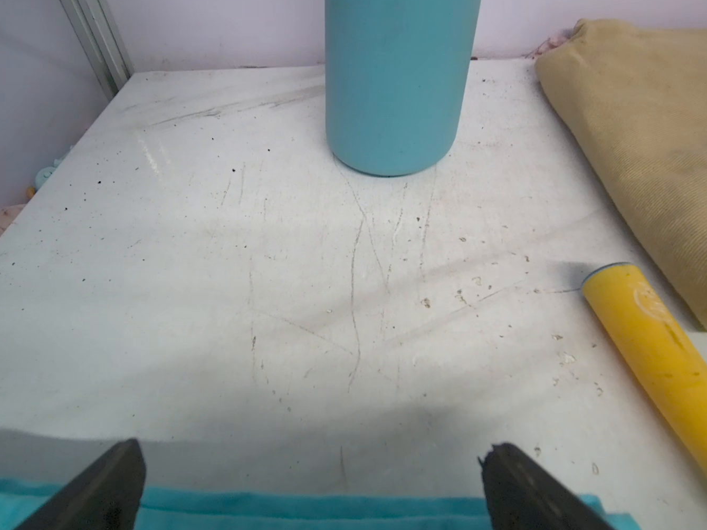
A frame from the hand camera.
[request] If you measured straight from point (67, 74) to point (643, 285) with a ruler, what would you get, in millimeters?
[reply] Approximately 487mm.
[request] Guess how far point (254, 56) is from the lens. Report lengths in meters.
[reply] Somewhere near 0.387m.
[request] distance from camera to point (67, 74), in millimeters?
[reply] Approximately 328mm.
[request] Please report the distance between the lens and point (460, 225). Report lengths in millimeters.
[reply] Depth: 240mm.
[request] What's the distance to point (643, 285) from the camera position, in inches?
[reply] It's roughly 7.3in from the lens.
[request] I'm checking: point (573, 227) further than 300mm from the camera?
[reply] no
